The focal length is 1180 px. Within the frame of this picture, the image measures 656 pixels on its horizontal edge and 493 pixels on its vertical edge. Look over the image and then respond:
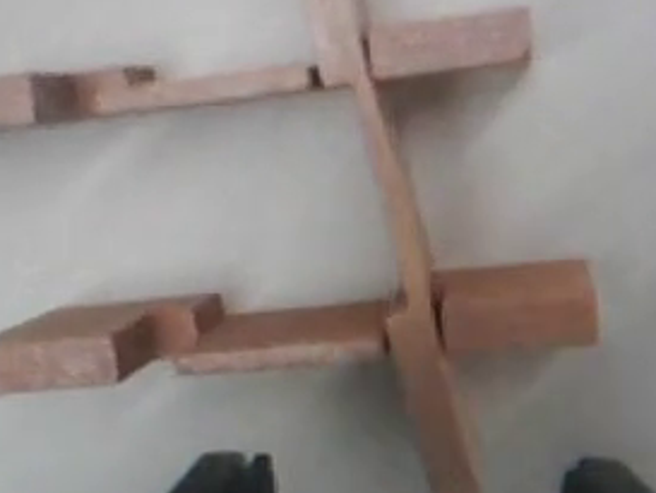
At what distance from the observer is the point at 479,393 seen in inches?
6.14

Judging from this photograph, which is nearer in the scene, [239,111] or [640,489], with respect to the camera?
[640,489]

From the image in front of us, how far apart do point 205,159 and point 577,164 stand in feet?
0.160

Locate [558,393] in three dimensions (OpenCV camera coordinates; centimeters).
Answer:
(3.1, 1.9, 15.4)

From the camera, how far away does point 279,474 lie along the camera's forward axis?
0.534ft

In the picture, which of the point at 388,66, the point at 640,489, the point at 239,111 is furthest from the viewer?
the point at 239,111

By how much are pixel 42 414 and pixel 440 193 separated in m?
0.064

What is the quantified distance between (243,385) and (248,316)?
1.1cm

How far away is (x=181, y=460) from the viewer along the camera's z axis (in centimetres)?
16.5

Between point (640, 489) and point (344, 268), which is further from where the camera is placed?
point (344, 268)

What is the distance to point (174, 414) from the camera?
0.164m

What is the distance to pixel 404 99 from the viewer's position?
0.500ft

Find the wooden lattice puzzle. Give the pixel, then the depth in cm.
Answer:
[397,188], 14.0 cm

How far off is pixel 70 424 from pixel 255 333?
36 mm

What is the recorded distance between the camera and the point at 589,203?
5.90 inches

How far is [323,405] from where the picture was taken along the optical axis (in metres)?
0.160

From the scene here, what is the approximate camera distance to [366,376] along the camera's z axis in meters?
0.159

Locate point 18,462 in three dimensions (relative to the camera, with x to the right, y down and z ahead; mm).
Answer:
(-43, 30, 169)
